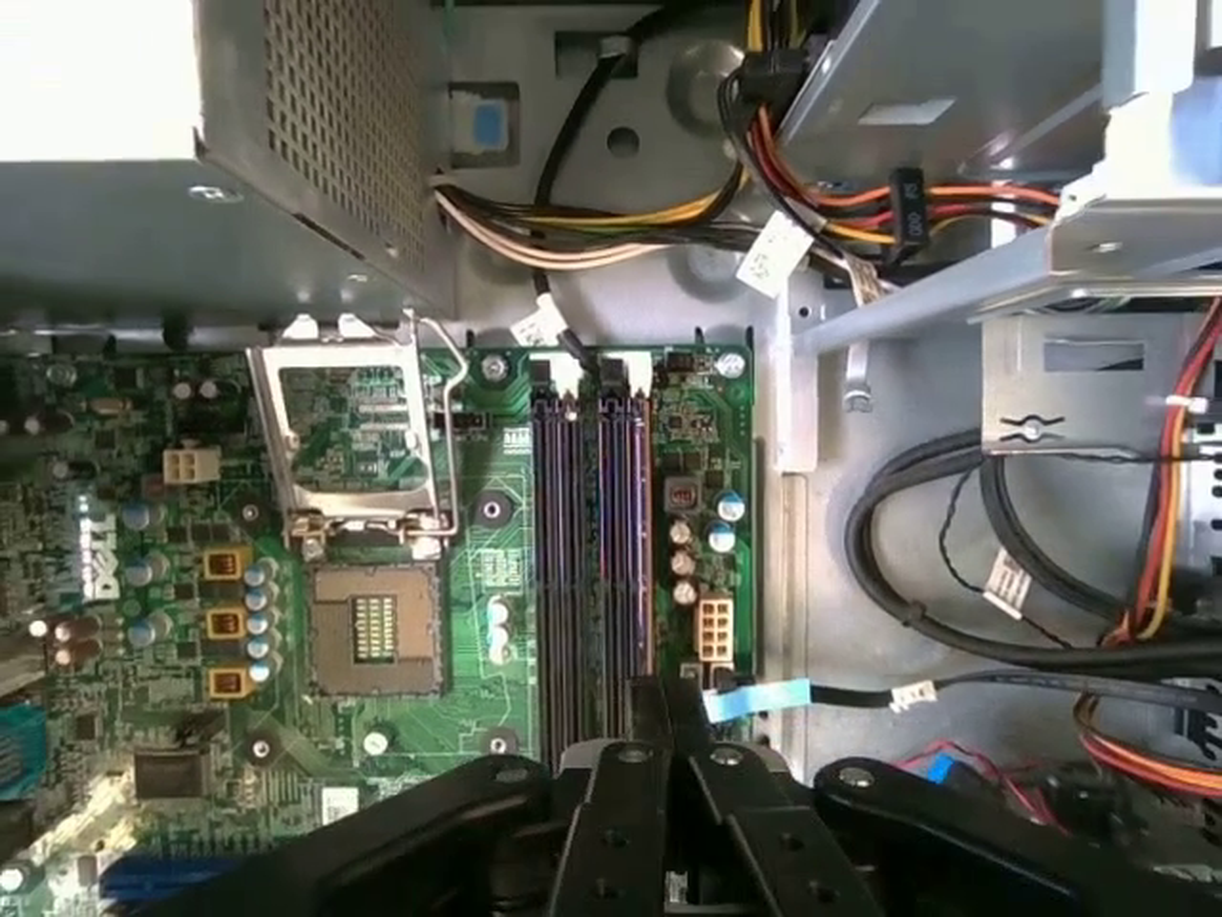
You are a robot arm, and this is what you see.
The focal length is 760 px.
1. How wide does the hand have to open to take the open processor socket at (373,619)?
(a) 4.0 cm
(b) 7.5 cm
a
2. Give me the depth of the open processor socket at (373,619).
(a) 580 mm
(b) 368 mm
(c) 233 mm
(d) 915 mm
c
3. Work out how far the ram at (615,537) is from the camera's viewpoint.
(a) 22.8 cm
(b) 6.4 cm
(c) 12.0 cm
a
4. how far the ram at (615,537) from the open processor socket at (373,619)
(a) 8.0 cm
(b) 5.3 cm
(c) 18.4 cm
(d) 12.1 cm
a
